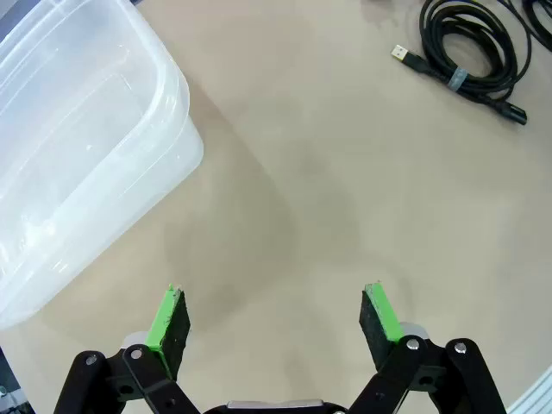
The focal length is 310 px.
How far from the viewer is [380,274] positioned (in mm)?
233

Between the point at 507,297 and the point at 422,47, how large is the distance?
0.805 ft

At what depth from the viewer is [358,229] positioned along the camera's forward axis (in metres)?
0.24

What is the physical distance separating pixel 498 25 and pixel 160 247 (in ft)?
1.28

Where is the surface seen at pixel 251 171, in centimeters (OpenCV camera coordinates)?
(-1.9, -3.4, 25.3)

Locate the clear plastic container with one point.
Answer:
(78, 147)

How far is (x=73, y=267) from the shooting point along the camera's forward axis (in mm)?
228

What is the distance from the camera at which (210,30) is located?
0.28 m

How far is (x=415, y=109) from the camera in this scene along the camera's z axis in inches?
9.59

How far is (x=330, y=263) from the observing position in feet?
0.78

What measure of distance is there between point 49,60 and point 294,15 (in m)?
0.25

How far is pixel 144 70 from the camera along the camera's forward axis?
257 millimetres

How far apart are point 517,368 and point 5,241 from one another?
0.56 metres

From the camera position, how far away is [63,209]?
0.14 metres

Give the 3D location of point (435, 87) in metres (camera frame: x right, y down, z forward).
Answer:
(0.146, -0.114, 0.243)

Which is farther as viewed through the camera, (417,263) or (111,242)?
(111,242)

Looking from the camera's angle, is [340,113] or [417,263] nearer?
[417,263]
